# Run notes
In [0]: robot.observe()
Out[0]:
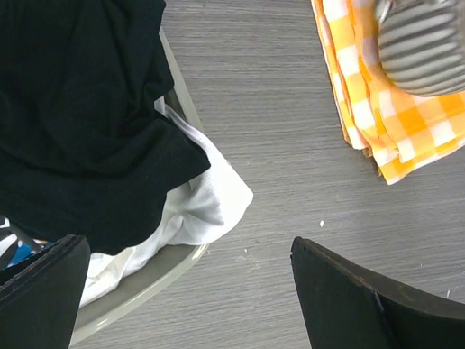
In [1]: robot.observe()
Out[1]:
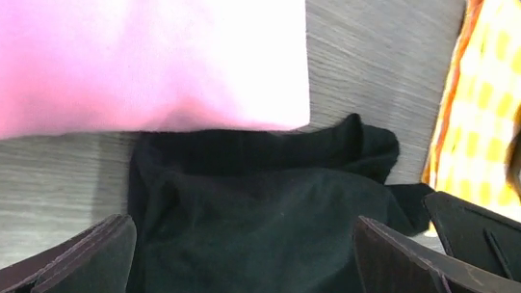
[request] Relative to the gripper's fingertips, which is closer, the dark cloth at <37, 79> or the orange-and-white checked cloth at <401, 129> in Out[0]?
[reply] dark cloth
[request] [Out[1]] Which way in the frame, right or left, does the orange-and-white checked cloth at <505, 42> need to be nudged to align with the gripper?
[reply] left
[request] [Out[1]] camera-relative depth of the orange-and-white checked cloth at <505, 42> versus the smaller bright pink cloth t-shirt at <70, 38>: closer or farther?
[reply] farther
